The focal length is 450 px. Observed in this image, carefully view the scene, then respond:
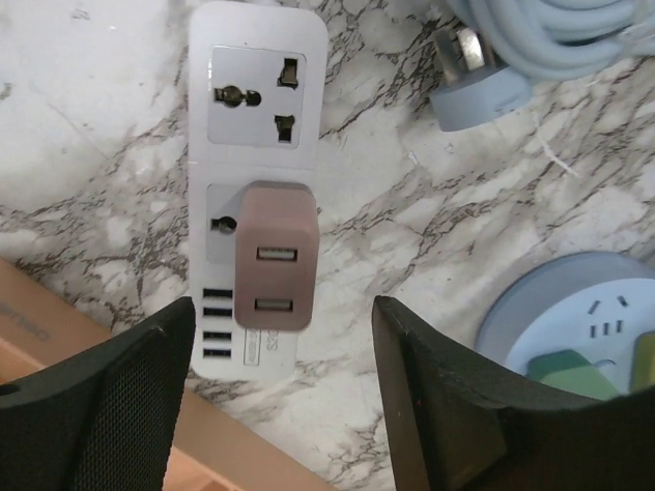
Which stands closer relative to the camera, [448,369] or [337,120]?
[448,369]

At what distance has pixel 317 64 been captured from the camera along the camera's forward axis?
0.16 m

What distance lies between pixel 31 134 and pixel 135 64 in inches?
2.16

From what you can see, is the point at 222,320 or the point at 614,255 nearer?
the point at 222,320

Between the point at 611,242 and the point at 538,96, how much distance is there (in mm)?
89

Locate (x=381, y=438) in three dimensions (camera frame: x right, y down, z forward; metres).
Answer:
(0.033, 0.118, 0.274)

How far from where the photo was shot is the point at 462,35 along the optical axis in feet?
0.59

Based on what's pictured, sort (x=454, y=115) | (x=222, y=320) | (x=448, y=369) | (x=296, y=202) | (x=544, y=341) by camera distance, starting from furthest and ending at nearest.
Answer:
1. (x=544, y=341)
2. (x=222, y=320)
3. (x=454, y=115)
4. (x=296, y=202)
5. (x=448, y=369)

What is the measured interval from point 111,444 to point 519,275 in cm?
21.0

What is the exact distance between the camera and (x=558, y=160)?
214 mm

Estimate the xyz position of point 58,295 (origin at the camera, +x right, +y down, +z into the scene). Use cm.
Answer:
(-13.3, 2.5, 21.5)

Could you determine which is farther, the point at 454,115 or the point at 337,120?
the point at 337,120

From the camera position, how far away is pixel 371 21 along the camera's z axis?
0.18 meters

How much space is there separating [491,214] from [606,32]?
0.283ft

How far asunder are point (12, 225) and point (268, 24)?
14.9 cm

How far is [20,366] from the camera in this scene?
226 mm

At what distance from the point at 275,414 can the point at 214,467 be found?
4.9 cm

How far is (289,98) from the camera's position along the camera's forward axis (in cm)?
16.2

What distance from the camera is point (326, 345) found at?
0.24 meters

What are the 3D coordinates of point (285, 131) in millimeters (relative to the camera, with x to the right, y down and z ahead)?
(-16, -42, 166)

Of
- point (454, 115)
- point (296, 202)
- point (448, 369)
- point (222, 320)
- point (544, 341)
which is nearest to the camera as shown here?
point (448, 369)

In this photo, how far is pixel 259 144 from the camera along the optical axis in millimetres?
167

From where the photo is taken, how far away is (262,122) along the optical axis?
164mm
